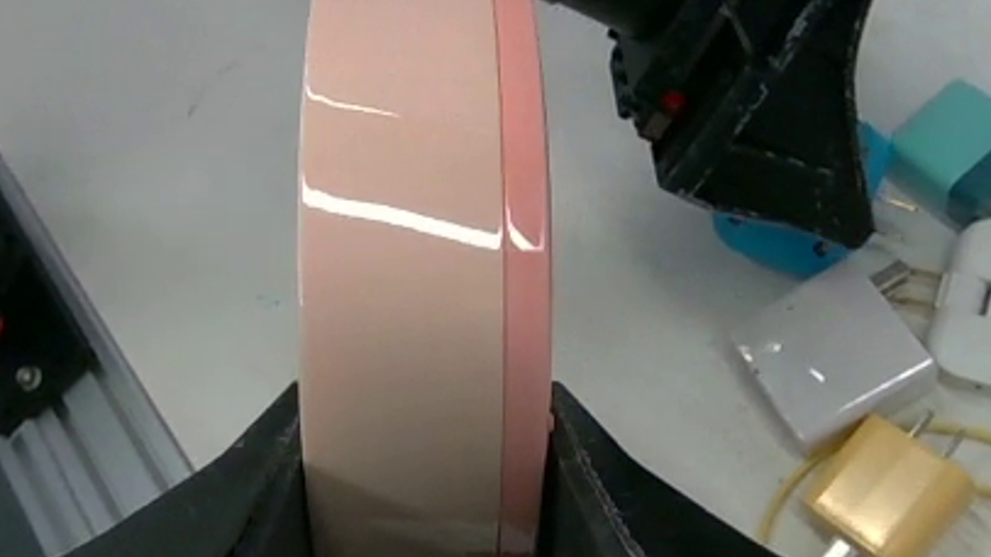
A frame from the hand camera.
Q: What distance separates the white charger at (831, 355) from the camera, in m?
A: That's 0.36 m.
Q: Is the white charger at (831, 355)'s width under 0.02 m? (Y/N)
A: N
